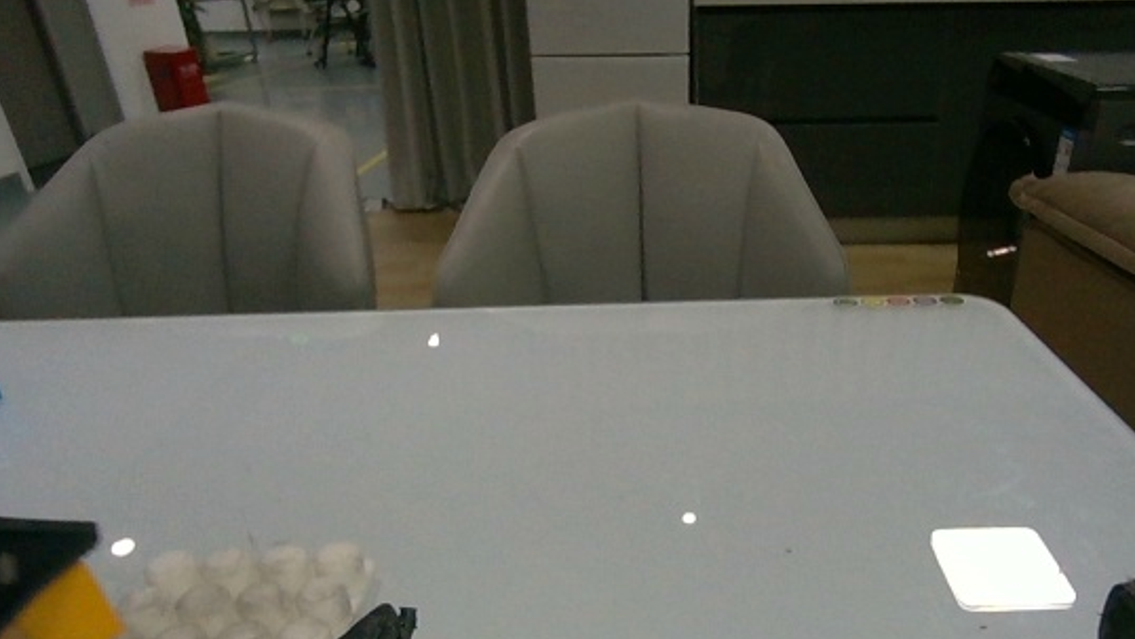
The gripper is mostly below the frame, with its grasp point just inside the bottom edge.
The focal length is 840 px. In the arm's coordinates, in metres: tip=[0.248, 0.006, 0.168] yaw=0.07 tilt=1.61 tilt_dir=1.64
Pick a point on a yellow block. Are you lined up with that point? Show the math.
Yellow block: pixel (58, 625)
Spot straight below the gripper: below the image
Gap right in the image ≈ -0.257 m
Gap up in the image ≈ 0.182 m
Image right, in the arm's axes = (cos(yaw), sin(yaw)) = (cos(0.07), sin(0.07)) = (0.998, 0.070)
Image up, in the arm's axes = (-sin(yaw), cos(yaw)) = (-0.070, 0.998)
Move = gap right × image right + gap up × image up = -0.257 × (0.998, 0.070) + 0.182 × (-0.070, 0.998) = (-0.269, 0.164) m
Goal = tip + move = (0.248, 0.006) + (-0.269, 0.164) = (-0.021, 0.170) m
Length of the move = √((-0.269)² + 0.164²) = 0.315 m
Lined up (within 0.02 m)? 0.315 ≥ 0.02, so no
